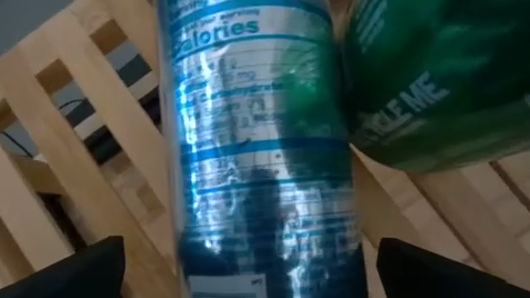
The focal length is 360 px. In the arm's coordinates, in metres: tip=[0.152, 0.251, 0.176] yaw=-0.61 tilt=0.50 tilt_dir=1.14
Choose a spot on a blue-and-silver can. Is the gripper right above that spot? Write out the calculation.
Blue-and-silver can: pixel (251, 181)
Going straight down, the gripper lands at: (260, 257)
Gap right in the image ≈ -0.001 m
Gap up in the image ≈ 0.017 m
Image right, in the arm's axes = (cos(yaw), sin(yaw)) = (cos(-0.61), sin(-0.61)) = (0.820, -0.573)
Image up, in the arm's axes = (-sin(yaw), cos(yaw)) = (0.573, 0.820)
Move = gap right × image right + gap up × image up = -0.001 × (0.820, -0.573) + 0.017 × (0.573, 0.820) = (0.009, 0.015) m
Goal = tip + move = (0.152, 0.251) + (0.009, 0.015) = (0.161, 0.266) m
Length of the move = √(0.009² + 0.015²) = 0.017 m
Lined up (within 0.02 m)? 0.017 < 0.02, so yes
